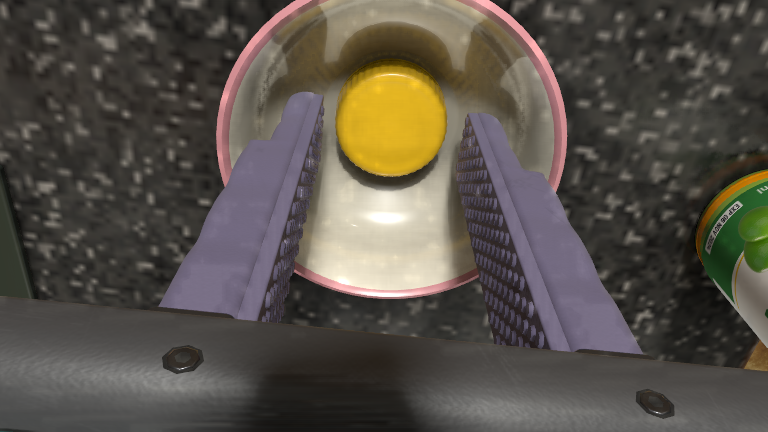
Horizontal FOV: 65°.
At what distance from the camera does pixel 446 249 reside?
8.74 inches

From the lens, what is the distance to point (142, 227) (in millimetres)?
254

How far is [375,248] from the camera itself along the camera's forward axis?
228 mm

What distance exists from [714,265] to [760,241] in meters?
0.026

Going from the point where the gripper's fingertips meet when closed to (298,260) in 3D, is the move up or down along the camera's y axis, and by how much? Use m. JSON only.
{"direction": "down", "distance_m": 0.043}

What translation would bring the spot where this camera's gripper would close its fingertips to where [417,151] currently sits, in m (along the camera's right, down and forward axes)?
(0.009, 0.005, 0.007)

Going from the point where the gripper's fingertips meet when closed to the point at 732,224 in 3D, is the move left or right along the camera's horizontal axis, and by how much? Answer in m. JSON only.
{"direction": "right", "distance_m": 0.130}

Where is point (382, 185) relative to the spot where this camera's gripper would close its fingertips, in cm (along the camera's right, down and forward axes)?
(-0.3, 1.6, 2.8)

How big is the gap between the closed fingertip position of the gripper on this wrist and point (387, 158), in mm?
11

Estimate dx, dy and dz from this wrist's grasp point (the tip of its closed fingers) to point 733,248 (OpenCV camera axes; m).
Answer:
(0.127, 0.040, 0.016)

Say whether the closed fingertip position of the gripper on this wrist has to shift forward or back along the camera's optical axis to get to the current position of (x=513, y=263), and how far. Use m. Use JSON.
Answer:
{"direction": "back", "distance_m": 0.081}

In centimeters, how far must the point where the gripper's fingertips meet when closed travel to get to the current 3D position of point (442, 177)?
3.4

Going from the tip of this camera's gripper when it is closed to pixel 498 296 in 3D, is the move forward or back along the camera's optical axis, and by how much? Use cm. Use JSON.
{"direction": "back", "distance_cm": 7.0}

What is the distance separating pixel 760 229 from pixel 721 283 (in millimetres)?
28

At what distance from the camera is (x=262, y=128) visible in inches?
8.19

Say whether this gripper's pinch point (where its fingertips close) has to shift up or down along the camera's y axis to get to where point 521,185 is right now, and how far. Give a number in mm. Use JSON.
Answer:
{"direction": "down", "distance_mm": 20}

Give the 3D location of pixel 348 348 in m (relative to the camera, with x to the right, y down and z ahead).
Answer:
(-0.005, 0.017, 0.077)

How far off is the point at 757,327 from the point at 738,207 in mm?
46

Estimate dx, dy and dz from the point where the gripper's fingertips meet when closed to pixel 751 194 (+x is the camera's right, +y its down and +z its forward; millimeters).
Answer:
(137, 19, 21)

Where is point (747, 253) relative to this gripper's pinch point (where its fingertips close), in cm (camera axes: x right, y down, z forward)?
(12.8, 4.1, 0.9)
